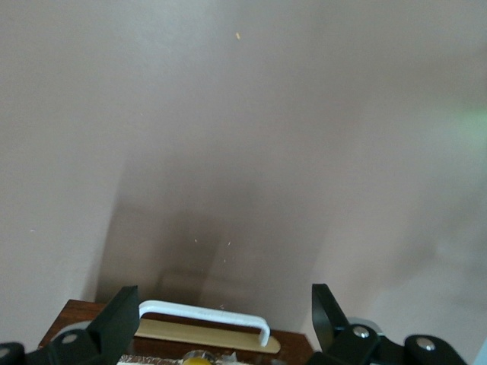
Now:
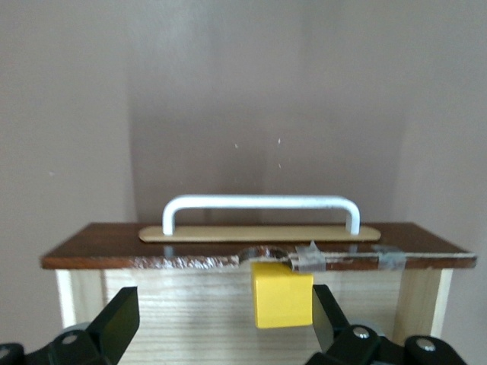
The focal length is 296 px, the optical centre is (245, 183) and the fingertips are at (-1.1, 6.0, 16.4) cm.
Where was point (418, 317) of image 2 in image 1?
out of view
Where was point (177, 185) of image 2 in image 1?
[140, 260]
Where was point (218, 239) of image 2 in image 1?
[170, 338]
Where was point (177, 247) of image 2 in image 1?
[141, 342]
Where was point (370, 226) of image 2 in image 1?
[276, 337]
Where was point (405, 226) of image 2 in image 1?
[298, 338]
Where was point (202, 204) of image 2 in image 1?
[164, 311]
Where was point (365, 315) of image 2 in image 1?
out of view
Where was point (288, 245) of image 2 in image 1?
[217, 352]
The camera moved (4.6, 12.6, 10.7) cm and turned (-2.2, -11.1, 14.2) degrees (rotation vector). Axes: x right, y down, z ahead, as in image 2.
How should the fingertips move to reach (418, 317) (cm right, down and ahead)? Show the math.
Same point in image 1: out of view, so can't triangulate
Depth by eye ~ 27.8 cm
Right of the camera ~ 16.5 cm
Down from the camera ~ 12.8 cm
Offset = (right, down, depth) - fingertips = (16.5, 12.8, 27.8) - (-1.1, 6.0, 16.4) = (17.6, 6.8, 11.4) cm
Is that point where the fingertips would close? no
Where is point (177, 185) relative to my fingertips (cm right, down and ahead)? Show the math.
Same point in image 1: (140, 260)
Lens distortion: small
Without the rotation = (140, 260) rotated by (2.2, 11.1, -14.2) degrees = (221, 260)
Disparity in y = 260 - 185 = 75 px
Pixels from centre = 260 - 183 = 77 px
Depth = (focal length * move down - pixels from centre * move ahead) / disparity = (296 * 12.6 - 77 * 10.7) / 75 = (3729.6 - 823.9) / 75 = 2905.7 / 75 = 38.7 cm
Right of the camera = (x - centre x) * depth / focal length = (177 - 245) * 38.7 / 296 = -8.9 cm
Down from the camera = (y - centre y) * depth / focal length = (185 - 183) * 38.7 / 296 = 0.3 cm
Offset = (right, down, depth) - fingertips = (-8.9, 0.3, 38.7) - (-1.1, 6.0, 16.4) = (-7.8, -5.7, 22.3) cm
Is that point where the fingertips would close? no
